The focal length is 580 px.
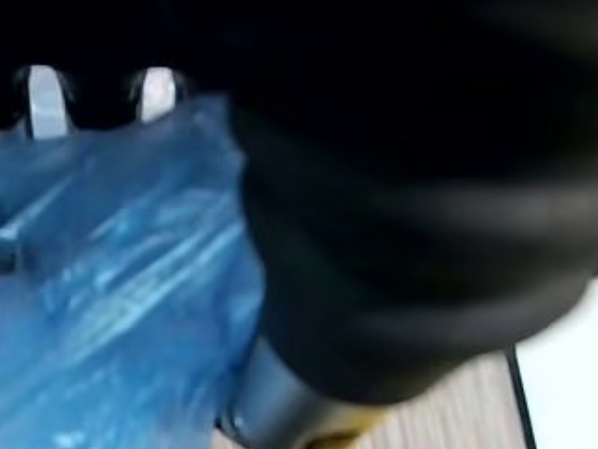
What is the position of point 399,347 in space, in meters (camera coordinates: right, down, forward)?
(0.011, 0.013, 0.065)

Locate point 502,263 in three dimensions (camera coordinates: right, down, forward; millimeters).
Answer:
(17, 4, 54)

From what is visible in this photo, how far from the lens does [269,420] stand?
0.090 metres

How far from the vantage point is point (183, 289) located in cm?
10.5

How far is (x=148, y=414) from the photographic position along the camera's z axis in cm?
9.8

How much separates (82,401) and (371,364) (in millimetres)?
58

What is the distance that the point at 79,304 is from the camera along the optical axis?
98mm

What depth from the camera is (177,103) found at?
0.405ft

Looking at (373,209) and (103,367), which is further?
(103,367)

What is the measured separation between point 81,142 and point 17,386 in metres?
0.055

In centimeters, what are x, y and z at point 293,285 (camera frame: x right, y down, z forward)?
(-0.1, 0.7, 6.6)

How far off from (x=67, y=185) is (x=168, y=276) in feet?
0.103

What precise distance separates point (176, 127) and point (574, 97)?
0.286ft

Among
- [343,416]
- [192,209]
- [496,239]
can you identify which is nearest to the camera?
[496,239]

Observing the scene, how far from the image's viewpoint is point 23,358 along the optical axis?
3.91 inches

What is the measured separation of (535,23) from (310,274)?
0.029 m

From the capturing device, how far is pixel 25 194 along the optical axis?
0.115 meters

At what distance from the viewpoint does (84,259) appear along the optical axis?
0.352ft

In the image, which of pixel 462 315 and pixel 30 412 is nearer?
pixel 462 315

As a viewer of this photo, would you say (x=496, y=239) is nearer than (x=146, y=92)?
Yes

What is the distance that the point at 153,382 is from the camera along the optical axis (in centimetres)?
10.0

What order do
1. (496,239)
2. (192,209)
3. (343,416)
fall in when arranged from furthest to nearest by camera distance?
(192,209)
(343,416)
(496,239)
